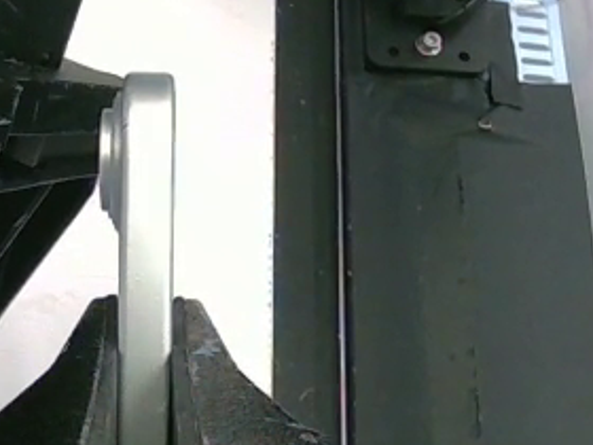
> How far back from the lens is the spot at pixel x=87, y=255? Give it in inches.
Maybe 16.1 inches.
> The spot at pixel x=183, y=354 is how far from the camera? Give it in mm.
Around 112 millimetres.
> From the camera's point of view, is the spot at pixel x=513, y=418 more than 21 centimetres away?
Yes.
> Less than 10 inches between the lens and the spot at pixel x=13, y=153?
Yes.
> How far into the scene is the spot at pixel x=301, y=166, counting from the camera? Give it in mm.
454 millimetres.
